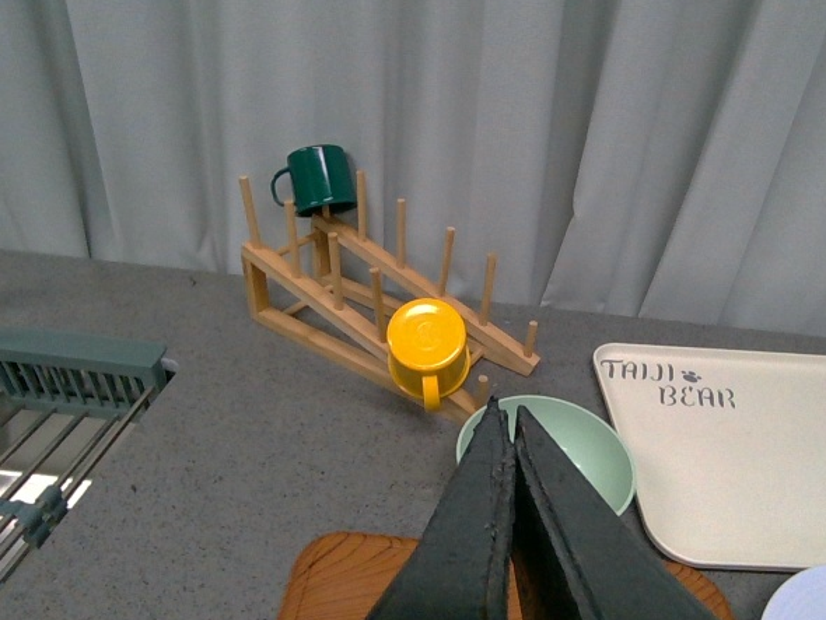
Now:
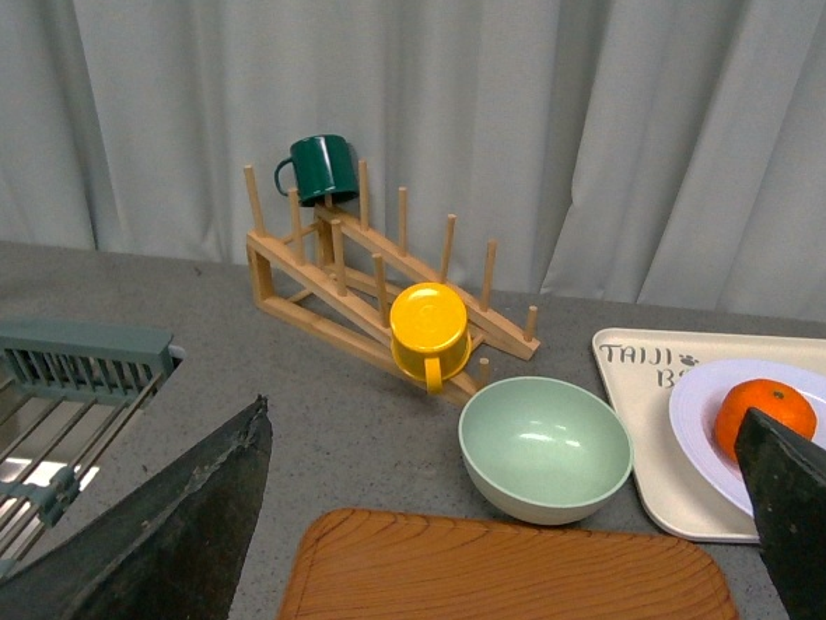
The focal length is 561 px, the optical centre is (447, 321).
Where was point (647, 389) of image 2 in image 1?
[649, 407]
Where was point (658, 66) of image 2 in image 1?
[662, 78]
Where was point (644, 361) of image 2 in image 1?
[646, 378]
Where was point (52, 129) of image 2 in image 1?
[45, 136]
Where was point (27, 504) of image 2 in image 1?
[13, 522]
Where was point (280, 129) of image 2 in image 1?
[278, 137]
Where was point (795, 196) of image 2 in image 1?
[800, 210]
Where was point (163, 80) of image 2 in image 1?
[158, 88]
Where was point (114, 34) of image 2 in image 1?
[108, 41]
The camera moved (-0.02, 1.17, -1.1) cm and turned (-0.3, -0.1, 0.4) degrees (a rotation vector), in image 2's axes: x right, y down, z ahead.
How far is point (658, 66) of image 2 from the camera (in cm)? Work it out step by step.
Same point in image 1: (662, 78)
Lens distortion: small
With the camera's turn undone = (662, 78) rotated by (0.3, 0.1, -0.4) degrees = (662, 73)
Shift in y = 73 - 66 = 7 px, too small to triangulate
Depth ≈ 56.8 cm
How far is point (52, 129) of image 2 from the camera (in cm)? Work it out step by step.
Same point in image 1: (45, 136)
Lens distortion: small
With the camera's turn undone = (45, 136) rotated by (0.3, 0.1, -0.4) degrees = (44, 136)
Shift in x = 44 - 52 = -8 px, too small to triangulate
Depth ≈ 67.3 cm
